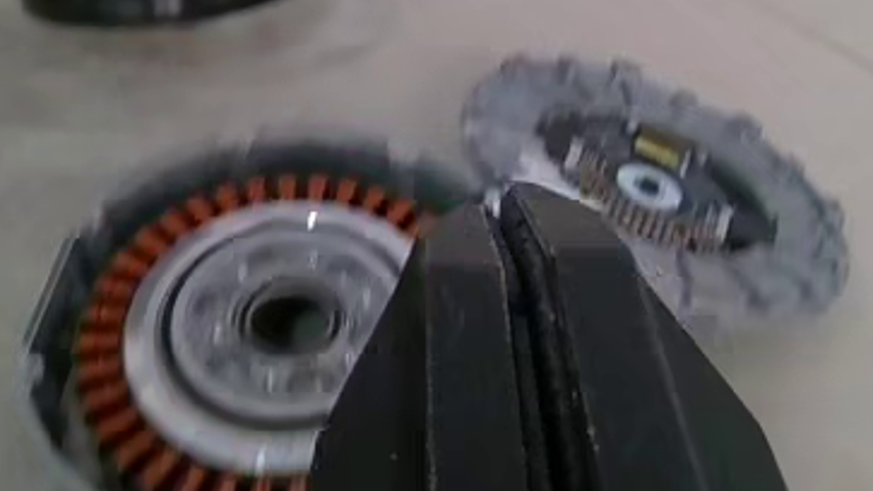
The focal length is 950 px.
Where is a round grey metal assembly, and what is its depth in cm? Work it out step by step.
Location: (739, 244)
Opposite edges: (503, 64), (830, 302)
Size in the image = sqrt((830 - 503)**2 + (302 - 64)**2) = 404 px
Physical size ~ 8.9 cm
Depth = focal length * physical size / size in the image = 950 * 8.9 / 404 = 20.9 cm
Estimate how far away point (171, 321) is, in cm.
17.3
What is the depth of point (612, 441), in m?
0.06
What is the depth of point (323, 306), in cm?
17.9
